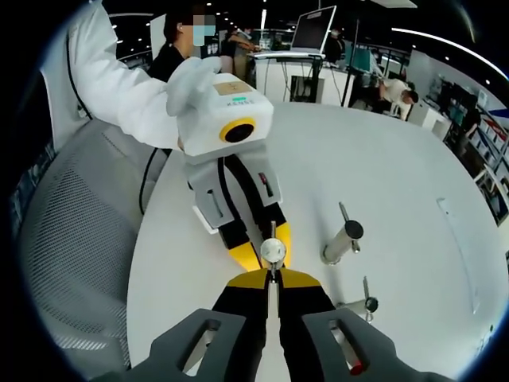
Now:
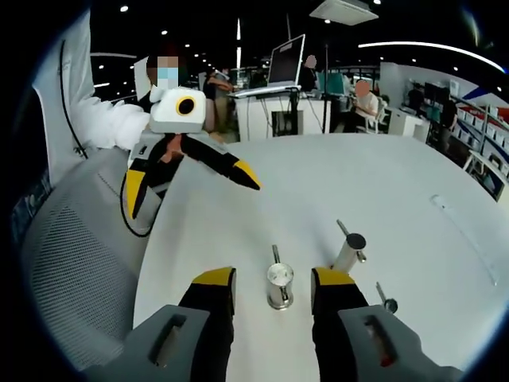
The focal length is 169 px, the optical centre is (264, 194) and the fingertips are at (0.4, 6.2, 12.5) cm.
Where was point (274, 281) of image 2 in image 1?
[266, 256]
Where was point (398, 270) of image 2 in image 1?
[387, 269]
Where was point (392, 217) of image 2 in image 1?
[394, 211]
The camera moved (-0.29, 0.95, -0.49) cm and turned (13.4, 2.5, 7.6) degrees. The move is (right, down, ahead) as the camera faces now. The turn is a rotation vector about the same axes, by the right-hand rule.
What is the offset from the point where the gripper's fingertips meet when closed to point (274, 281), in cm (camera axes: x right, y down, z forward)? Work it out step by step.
Same point in image 1: (266, 256)
Lens distortion: too large to triangulate
Estimated depth ≈ 10.5 cm
Right of the camera ≈ 0.6 cm
Down from the camera ≈ 5.9 cm
From the fingertips = (right, down, depth) − fingertips = (0.6, 5.9, 10.5) − (0.4, 6.2, 12.5) = (0.2, -0.3, -2.0) cm
If I closed now, would that point be between the fingertips? yes
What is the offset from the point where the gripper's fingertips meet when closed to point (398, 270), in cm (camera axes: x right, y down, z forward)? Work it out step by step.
Same point in image 1: (387, 269)
Lens distortion: too large to triangulate
Estimated depth ≈ 14.6 cm
Right of the camera ≈ 16.9 cm
Down from the camera ≈ 9.6 cm
From the fingertips = (right, down, depth) − fingertips = (16.9, 9.6, 14.6) − (0.4, 6.2, 12.5) = (16.5, 3.4, 2.1) cm
If I closed now, would that point be between the fingertips? no
